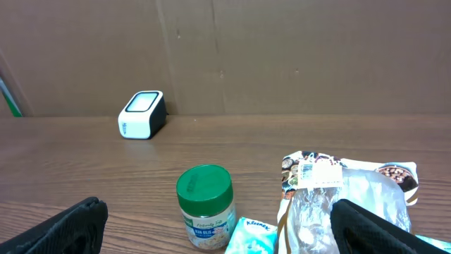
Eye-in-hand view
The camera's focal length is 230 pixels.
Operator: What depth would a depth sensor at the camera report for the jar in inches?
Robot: 9.7 in
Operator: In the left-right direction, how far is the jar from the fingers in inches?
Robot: 0.8 in to the left
